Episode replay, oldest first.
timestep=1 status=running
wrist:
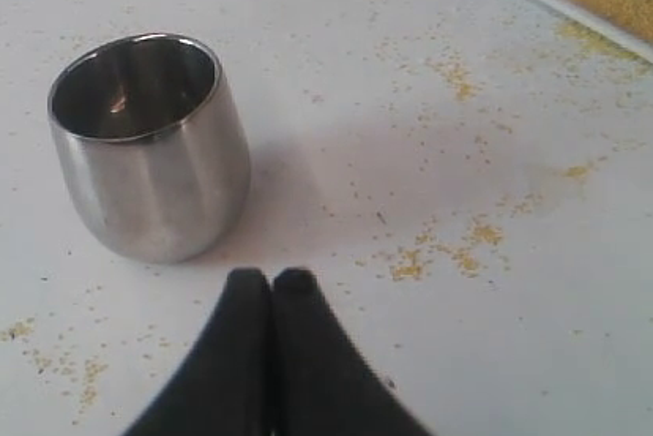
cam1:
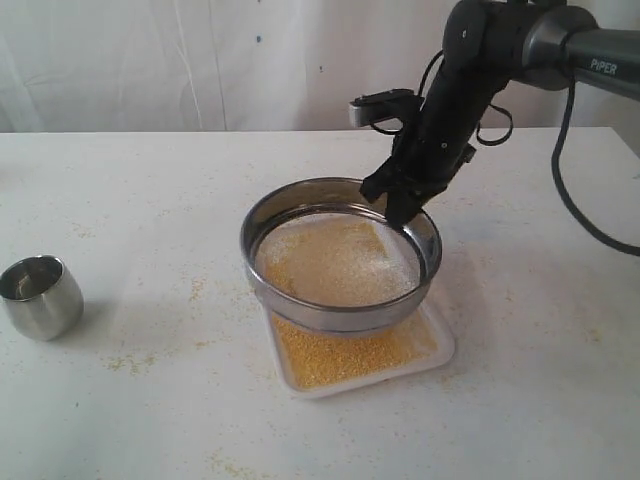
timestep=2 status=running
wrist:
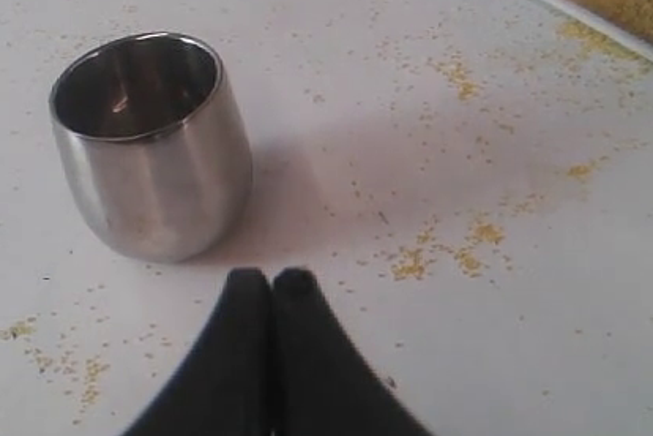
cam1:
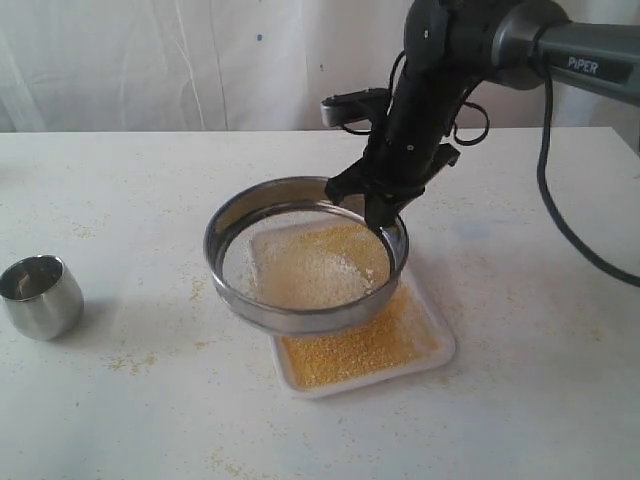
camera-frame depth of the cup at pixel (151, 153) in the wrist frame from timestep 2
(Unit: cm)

roughly 27.1 cm

